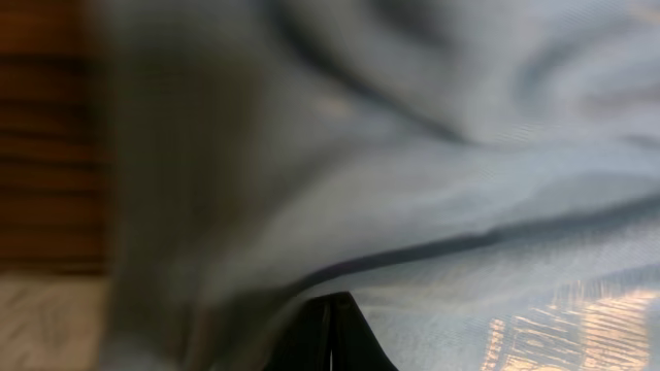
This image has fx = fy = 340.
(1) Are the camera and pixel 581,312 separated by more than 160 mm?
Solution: no
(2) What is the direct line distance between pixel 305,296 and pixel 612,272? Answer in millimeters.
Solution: 103 mm
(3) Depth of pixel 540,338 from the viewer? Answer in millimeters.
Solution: 114 mm
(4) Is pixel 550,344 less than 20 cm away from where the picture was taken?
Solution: yes
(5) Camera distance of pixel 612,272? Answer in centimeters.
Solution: 11.2 cm
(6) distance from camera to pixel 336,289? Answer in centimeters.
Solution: 9.5 cm
